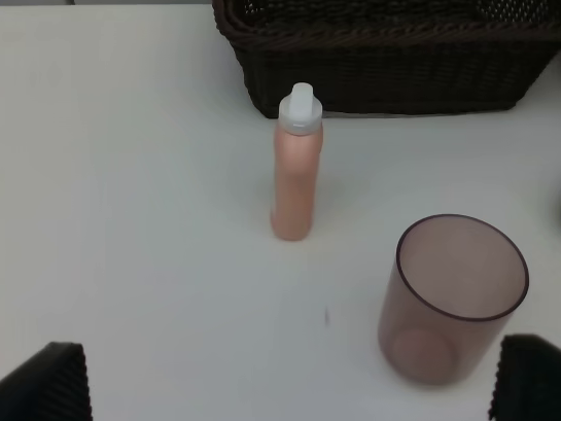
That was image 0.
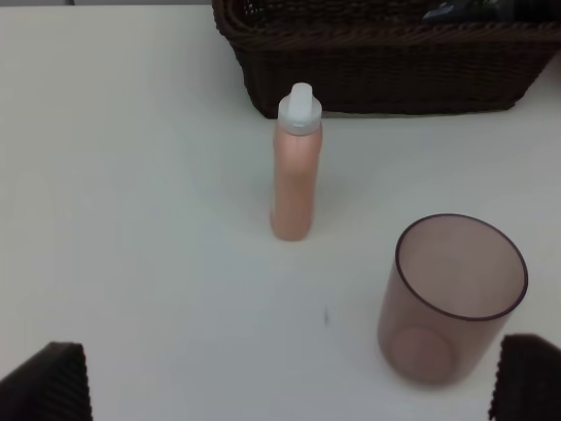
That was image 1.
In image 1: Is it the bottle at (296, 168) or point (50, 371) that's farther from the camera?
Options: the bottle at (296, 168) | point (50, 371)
the bottle at (296, 168)
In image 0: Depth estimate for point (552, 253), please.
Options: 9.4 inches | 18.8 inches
18.8 inches
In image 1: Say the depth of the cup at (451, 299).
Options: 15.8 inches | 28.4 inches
15.8 inches
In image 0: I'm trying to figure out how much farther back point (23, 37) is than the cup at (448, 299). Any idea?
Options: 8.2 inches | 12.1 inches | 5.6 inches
8.2 inches
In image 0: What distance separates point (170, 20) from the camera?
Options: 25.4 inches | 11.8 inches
25.4 inches
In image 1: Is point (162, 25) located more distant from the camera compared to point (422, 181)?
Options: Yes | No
Yes
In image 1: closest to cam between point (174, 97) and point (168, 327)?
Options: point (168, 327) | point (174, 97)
point (168, 327)
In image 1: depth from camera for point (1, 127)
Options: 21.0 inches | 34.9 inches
21.0 inches
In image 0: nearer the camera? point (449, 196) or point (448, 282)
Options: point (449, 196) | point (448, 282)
point (448, 282)
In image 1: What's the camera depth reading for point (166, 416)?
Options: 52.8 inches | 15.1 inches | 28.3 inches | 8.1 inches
15.1 inches
